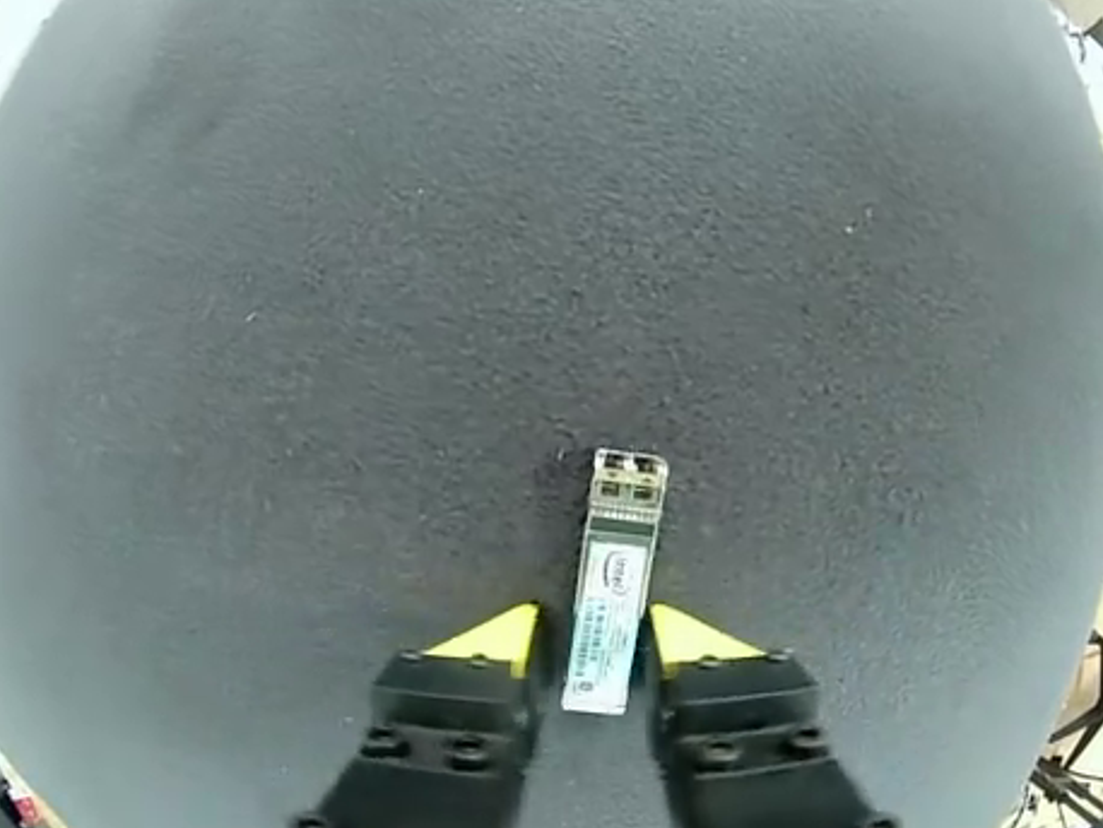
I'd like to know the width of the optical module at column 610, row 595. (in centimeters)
about 1.4 cm

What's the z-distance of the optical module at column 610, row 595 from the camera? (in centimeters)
about 9.4 cm

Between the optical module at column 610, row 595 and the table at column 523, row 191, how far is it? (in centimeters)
about 8.7 cm

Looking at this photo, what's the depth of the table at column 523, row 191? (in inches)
about 4.1 in

